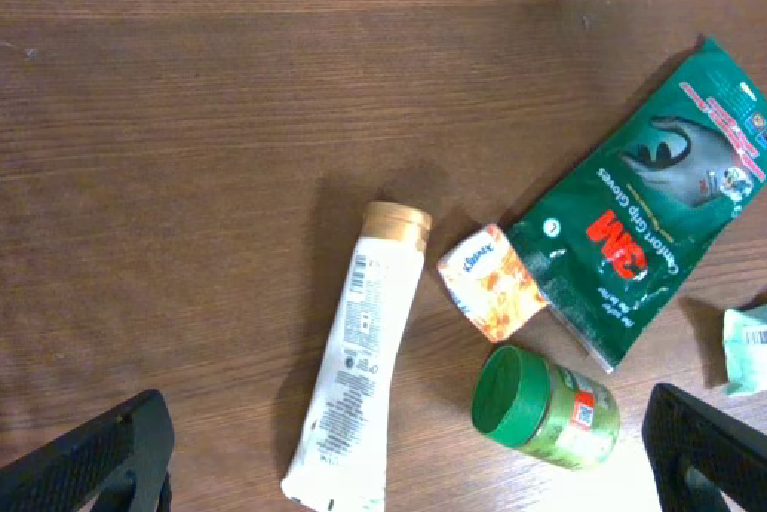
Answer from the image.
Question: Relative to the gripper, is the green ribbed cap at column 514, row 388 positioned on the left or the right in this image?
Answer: right

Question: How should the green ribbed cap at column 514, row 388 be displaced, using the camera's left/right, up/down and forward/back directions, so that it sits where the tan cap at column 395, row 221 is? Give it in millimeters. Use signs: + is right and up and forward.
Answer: -78, 110, 5

